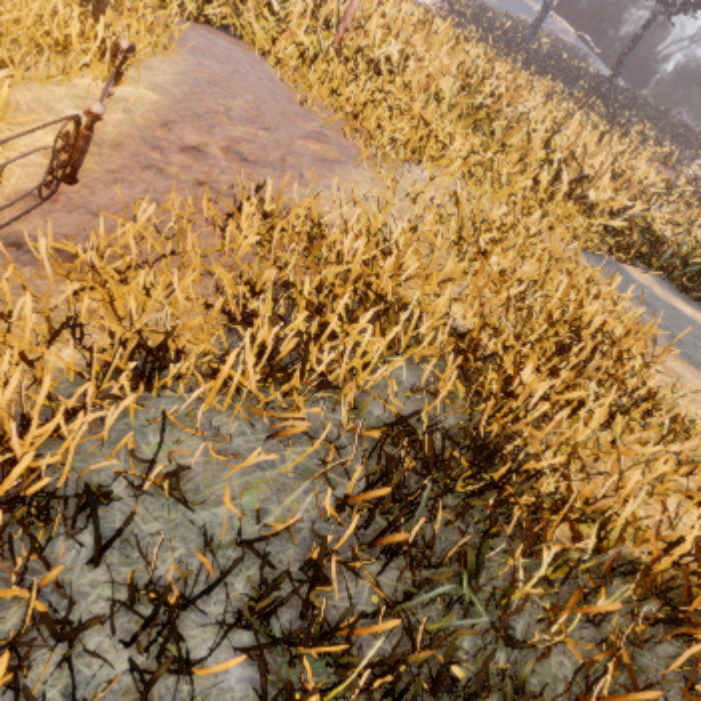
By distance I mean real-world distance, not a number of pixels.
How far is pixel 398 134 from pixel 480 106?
132 inches

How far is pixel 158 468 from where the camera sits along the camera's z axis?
3302 millimetres

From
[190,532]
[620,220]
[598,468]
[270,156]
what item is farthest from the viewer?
[620,220]

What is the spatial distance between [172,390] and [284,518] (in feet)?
3.58

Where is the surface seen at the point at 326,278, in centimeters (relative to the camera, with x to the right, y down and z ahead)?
(-18, -57, 499)

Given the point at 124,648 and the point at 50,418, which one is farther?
the point at 50,418

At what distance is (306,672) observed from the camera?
2673 millimetres

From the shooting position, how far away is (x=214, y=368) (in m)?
4.03

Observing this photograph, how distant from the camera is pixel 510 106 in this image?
1288 cm

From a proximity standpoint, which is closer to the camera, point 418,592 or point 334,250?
point 418,592

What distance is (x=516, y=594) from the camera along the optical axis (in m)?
3.30

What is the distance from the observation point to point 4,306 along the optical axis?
4.29m

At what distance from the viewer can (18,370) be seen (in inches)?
141

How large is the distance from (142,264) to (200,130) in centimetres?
265

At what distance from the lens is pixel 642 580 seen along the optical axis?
345cm

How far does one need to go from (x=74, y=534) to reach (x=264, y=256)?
265cm

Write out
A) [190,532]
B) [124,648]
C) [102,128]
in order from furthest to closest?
[102,128], [190,532], [124,648]

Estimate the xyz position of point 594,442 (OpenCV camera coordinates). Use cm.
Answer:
(168, 62, 434)

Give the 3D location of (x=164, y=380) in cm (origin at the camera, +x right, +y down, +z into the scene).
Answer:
(-112, 17, 396)

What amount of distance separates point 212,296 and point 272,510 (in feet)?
6.40

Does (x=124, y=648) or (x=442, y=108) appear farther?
(x=442, y=108)

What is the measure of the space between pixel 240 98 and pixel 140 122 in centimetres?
164

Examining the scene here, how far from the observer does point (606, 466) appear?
4520mm
